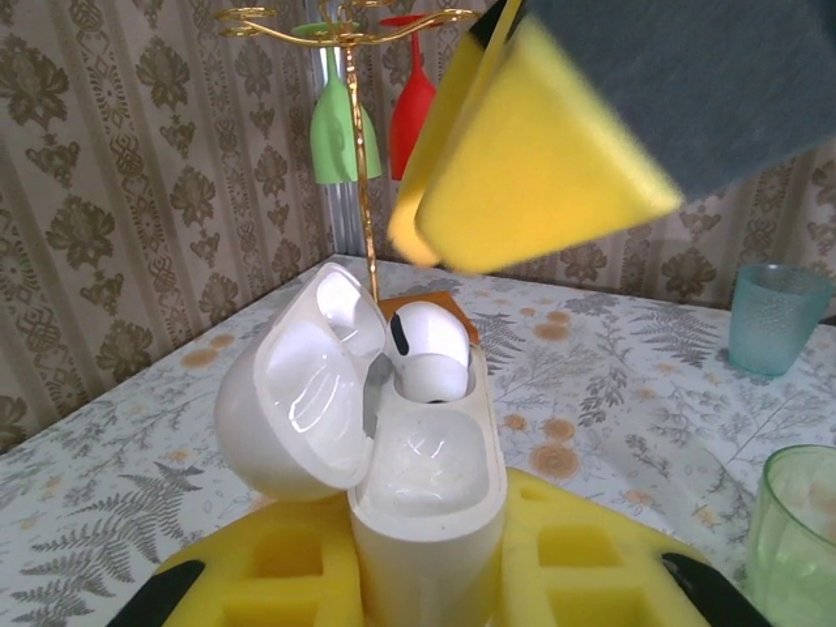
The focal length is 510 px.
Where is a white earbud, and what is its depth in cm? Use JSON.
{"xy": [427, 345], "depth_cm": 9.2}
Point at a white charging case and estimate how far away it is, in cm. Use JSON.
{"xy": [308, 431], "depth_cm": 6.1}
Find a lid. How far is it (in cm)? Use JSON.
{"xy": [289, 408], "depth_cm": 6.1}
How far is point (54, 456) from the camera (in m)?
0.444
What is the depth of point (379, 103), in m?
0.785
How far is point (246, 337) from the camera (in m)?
0.622
